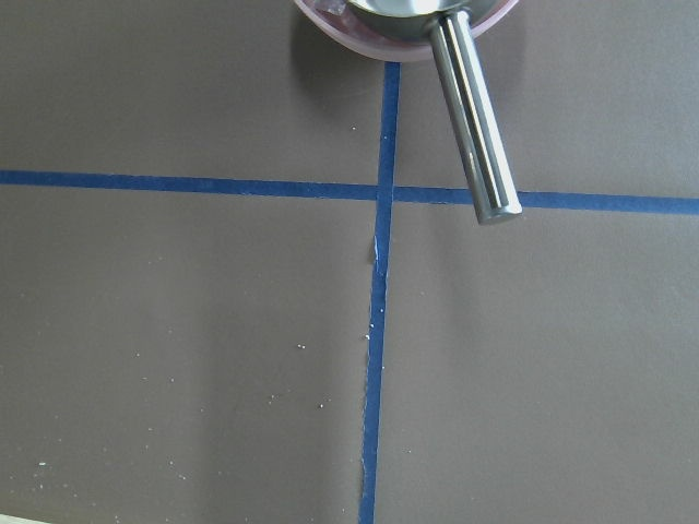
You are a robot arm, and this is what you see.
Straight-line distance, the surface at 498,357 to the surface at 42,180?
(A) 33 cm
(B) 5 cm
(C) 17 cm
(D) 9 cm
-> (A) 33 cm
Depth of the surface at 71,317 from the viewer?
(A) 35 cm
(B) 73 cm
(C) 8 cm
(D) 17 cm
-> (A) 35 cm
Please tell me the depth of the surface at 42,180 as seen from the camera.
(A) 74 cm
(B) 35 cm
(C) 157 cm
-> (B) 35 cm
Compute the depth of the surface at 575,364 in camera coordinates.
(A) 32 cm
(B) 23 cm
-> (A) 32 cm
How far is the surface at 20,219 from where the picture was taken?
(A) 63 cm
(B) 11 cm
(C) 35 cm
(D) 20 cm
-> (C) 35 cm
